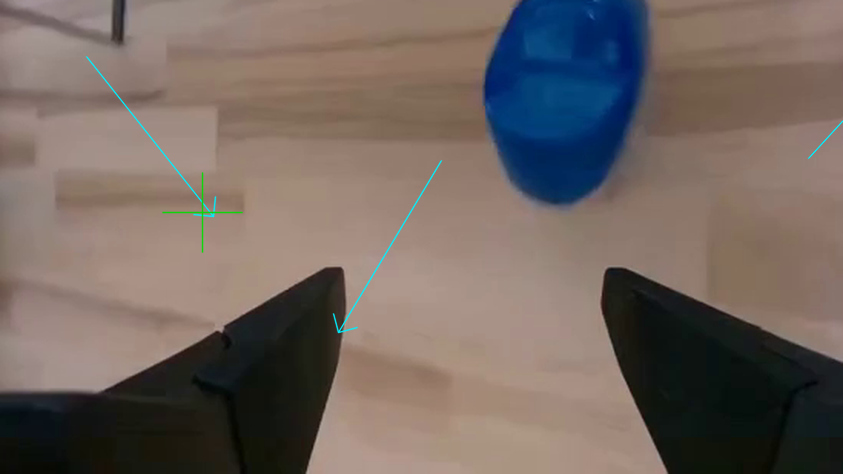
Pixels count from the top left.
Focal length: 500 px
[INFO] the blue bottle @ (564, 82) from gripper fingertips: 5.7 cm.
